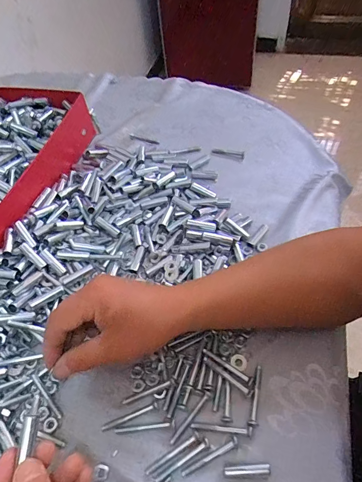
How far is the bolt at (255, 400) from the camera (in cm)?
32.5
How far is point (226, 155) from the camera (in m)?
0.55
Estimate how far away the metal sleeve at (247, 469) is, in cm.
28.9
